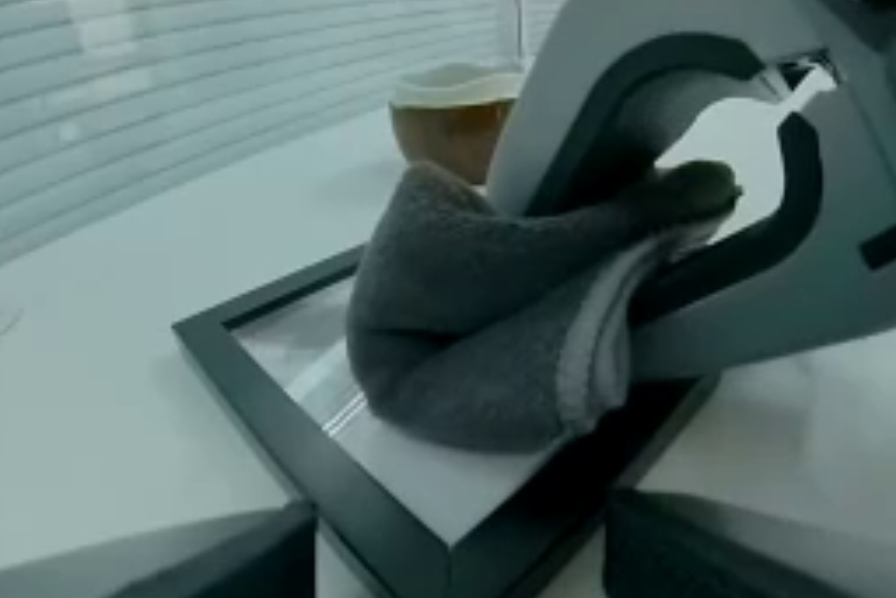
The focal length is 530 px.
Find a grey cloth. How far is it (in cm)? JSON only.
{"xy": [488, 333], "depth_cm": 12.1}
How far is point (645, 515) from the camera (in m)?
0.077
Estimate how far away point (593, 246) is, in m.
0.121
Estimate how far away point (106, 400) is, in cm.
17.2
